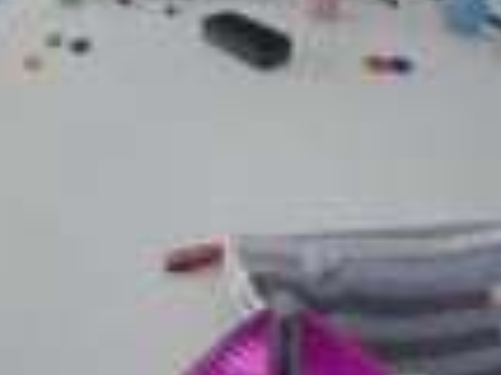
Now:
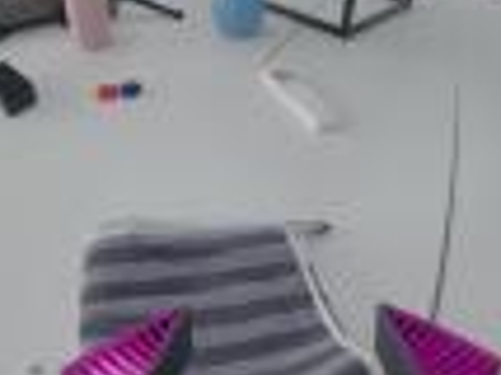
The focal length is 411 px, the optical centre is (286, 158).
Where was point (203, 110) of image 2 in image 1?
[476, 96]
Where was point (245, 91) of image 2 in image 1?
[500, 85]
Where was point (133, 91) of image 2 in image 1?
[401, 66]
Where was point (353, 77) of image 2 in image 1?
out of view
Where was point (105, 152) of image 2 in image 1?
[405, 122]
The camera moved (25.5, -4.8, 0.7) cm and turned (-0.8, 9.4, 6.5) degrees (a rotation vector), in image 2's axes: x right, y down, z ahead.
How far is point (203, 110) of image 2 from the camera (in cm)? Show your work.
Same point in image 1: (476, 96)
Lens distortion: too large to triangulate
Depth by eye: about 50.7 cm
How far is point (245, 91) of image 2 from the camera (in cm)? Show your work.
Same point in image 1: (500, 85)
Lens distortion: too large to triangulate
Depth by eye: about 54.9 cm
